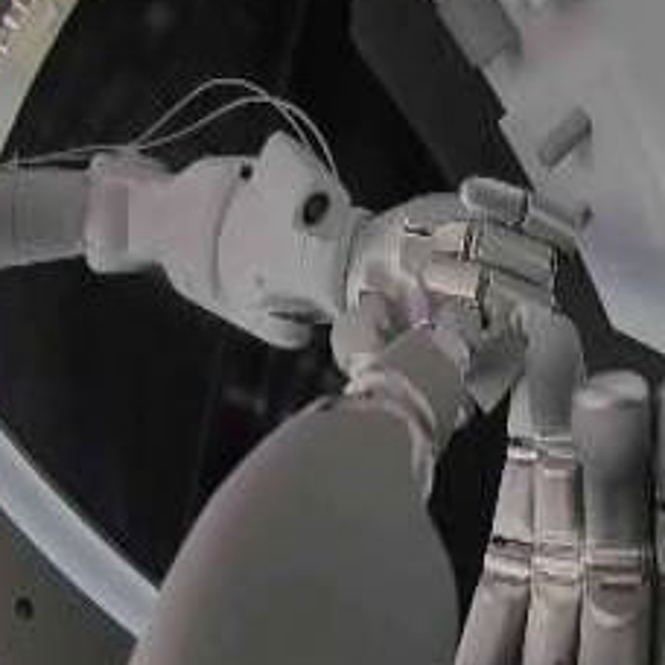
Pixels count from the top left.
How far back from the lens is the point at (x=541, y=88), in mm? About 260 millimeters
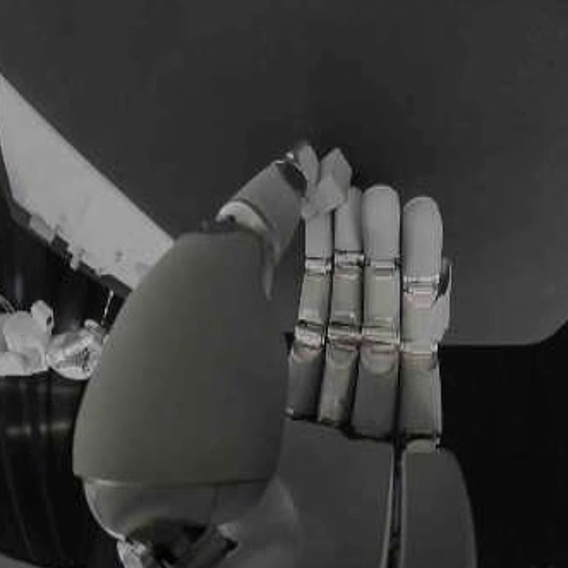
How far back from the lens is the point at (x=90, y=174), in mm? About 190 millimeters
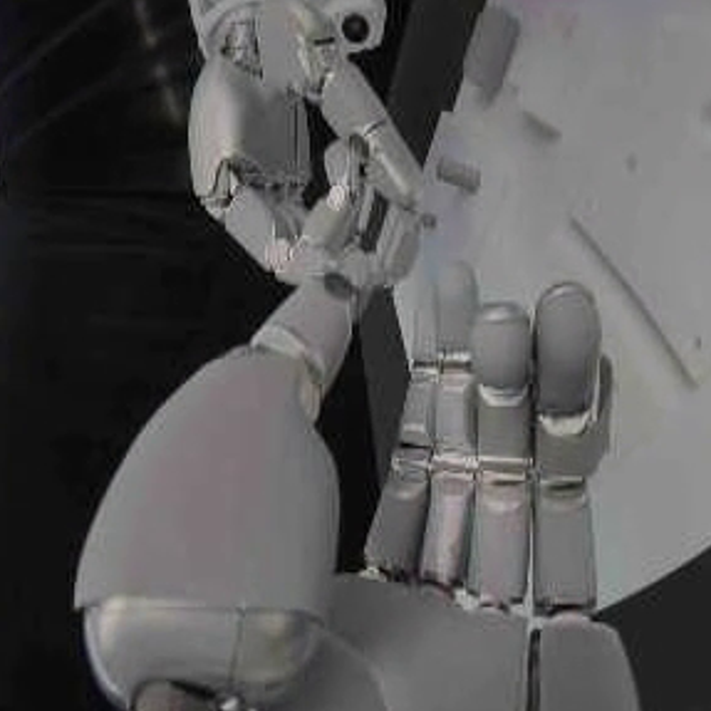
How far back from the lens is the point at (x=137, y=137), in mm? About 1202 millimeters
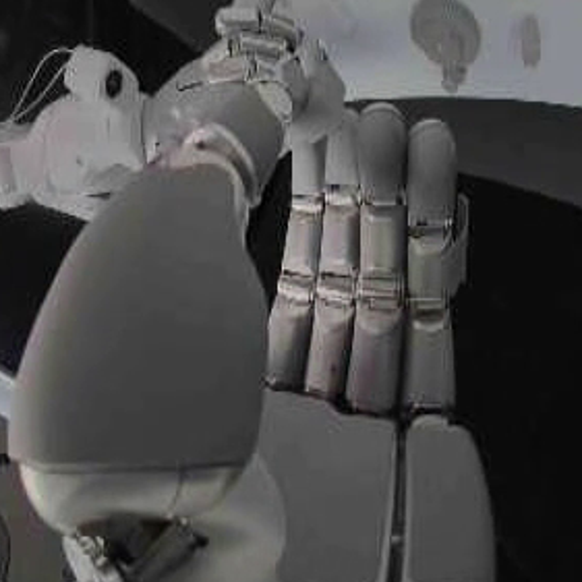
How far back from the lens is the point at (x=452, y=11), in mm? About 155 millimeters
